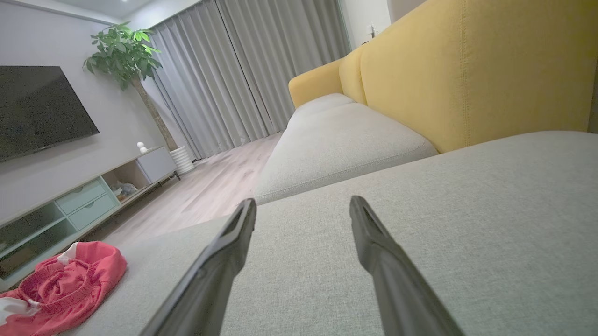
distance from camera to the spot at (444, 235): 9.8 inches
the spot at (401, 143) depth from viewpoint: 25.3 inches
the spot at (82, 120) depth beyond the spot at (175, 311): 87.0 inches
lens-to-spot at (342, 46) distance: 129.9 inches
the spot at (120, 189) observed depth: 93.9 inches
depth reading for the spot at (318, 209): 15.3 inches
straight-line distance the spot at (175, 311) to the spot at (342, 46): 153.3 inches
estimated 3D distance, the spot at (401, 143) to the spot at (444, 235): 17.6 inches
